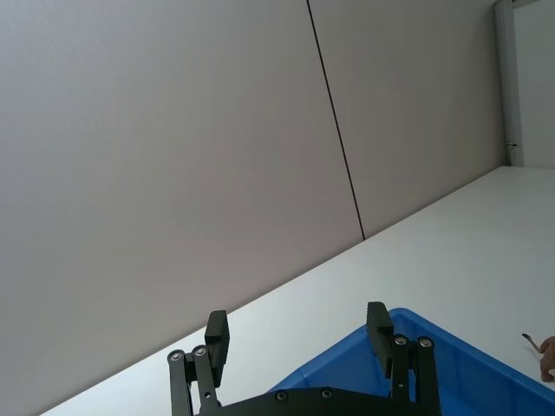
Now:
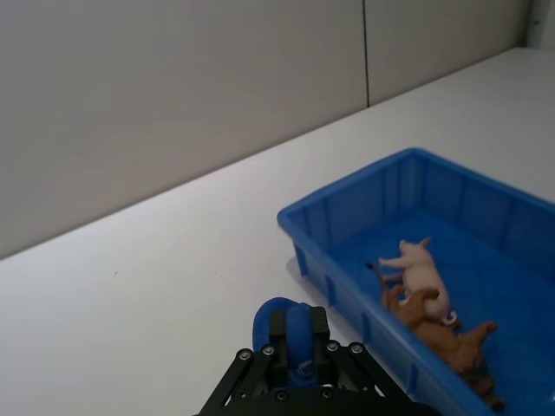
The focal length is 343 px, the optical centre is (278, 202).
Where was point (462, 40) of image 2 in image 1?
[446, 167]
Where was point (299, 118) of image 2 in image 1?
[293, 260]
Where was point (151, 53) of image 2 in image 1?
[143, 222]
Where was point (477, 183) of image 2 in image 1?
[468, 356]
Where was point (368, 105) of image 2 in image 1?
[364, 237]
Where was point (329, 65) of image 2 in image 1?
[318, 208]
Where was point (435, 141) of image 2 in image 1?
[432, 280]
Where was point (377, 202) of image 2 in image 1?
[367, 374]
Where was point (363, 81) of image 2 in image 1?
[354, 217]
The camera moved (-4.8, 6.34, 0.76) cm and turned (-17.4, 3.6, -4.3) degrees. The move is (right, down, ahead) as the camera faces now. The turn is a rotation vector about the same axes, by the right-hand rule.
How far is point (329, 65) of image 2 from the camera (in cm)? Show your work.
Same point in image 1: (318, 208)
Lens distortion: small
Corrected for the turn = (318, 208) rotated by (17.4, -3.6, 4.3) degrees = (301, 104)
Disparity in y = 104 - 65 = 39 px
Pixels from centre = 104 - 202 = -98 px
Depth = (focal length * move down - pixels from centre * move ahead) / disparity = (343 * 6.34 - (-98) * 0.76) / 39 = (2174.62 - (-74.48)) / 39 = 2249.1 / 39 = 57.7 cm
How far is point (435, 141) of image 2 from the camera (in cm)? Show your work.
Same point in image 1: (432, 280)
Lens distortion: small
Corrected for the turn = (432, 280) rotated by (17.4, -3.6, 4.3) degrees = (401, 184)
Disparity in y = 184 - 141 = 43 px
Pixels from centre = 184 - 202 = -18 px
Depth = (focal length * move down - pixels from centre * move ahead) / disparity = (343 * 6.34 - (-18) * 0.76) / 43 = (2174.62 - (-13.68)) / 43 = 2188.3 / 43 = 50.9 cm
